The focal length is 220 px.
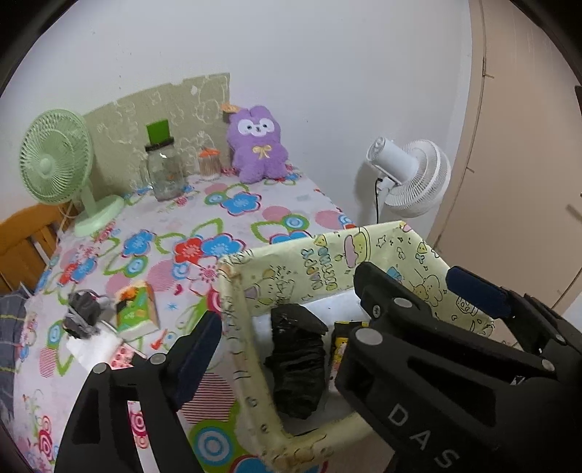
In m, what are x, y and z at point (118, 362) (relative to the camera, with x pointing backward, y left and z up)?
(-0.173, 0.199, -0.123)

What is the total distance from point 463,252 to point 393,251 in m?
1.06

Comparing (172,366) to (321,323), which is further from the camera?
(321,323)

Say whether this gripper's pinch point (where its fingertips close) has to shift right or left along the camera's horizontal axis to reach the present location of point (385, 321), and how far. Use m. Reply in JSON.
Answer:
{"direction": "right", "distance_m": 0.032}

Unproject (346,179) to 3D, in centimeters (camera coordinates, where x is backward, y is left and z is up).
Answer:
(-78.4, -19.6, 27.8)

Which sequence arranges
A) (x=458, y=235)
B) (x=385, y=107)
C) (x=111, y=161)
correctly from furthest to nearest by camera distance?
(x=458, y=235), (x=385, y=107), (x=111, y=161)

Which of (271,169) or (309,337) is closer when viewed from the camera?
(309,337)

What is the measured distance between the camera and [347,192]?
2.717ft

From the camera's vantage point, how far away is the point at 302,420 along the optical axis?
0.16 m

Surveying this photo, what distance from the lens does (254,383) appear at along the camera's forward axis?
4.35 inches

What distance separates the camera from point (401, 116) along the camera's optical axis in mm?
667

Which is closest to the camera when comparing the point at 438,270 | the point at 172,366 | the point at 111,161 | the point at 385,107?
the point at 172,366

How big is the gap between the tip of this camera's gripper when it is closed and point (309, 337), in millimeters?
73

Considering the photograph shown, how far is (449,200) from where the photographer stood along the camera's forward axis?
967mm

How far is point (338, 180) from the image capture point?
30.46 inches

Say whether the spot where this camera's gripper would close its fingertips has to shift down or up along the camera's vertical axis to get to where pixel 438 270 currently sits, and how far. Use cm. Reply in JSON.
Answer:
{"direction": "up", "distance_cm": 1.9}

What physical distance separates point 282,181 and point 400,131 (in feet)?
1.87

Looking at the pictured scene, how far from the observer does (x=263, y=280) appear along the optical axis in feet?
0.66

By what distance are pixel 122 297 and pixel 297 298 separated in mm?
228

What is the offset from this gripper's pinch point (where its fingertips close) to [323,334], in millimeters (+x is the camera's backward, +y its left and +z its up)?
(-67, -28, -39)

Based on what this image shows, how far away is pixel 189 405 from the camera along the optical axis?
166mm

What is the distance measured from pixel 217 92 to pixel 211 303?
53.1 cm

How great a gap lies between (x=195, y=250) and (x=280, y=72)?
1.726 feet

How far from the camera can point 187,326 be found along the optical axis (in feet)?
0.76

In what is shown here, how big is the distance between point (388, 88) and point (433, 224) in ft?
2.74

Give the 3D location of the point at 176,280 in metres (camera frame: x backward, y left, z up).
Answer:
(-0.284, 0.165, -0.036)

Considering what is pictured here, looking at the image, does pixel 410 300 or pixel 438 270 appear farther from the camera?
pixel 438 270
